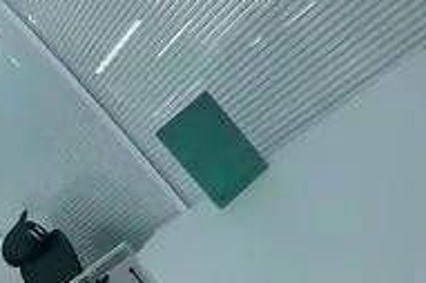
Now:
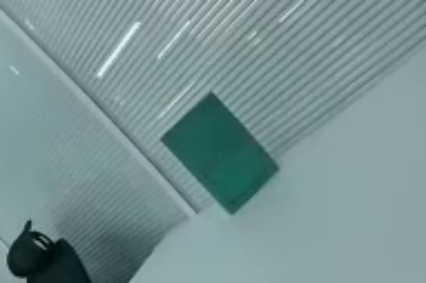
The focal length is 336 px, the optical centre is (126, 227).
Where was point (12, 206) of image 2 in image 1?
[7, 197]
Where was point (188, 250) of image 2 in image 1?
[180, 243]
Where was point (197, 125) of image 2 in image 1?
[191, 123]
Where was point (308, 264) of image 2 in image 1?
[288, 251]
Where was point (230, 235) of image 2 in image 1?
[222, 228]
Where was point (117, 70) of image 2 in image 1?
[116, 66]
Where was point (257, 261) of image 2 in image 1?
[242, 250]
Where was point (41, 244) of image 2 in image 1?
[36, 234]
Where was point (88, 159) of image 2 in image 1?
[85, 152]
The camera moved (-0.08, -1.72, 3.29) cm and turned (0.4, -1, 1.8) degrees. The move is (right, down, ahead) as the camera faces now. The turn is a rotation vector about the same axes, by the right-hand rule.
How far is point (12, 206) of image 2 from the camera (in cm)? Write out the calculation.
Match in image 1: (7, 197)
Lens distortion: small
Corrected for the turn = (7, 197) rotated by (-0.4, 1, -1.8) degrees = (13, 203)
Disparity in y = 203 - 206 = -3 px, too small to triangulate
Depth ≈ 169.5 cm
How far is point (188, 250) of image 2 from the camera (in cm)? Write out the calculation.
Match in image 1: (180, 243)
Lens distortion: small
Corrected for the turn = (180, 243) rotated by (-0.4, 1, -1.8) degrees = (187, 244)
Disparity in y = 244 - 250 = -6 px, too small to triangulate
Depth ≈ 86.4 cm
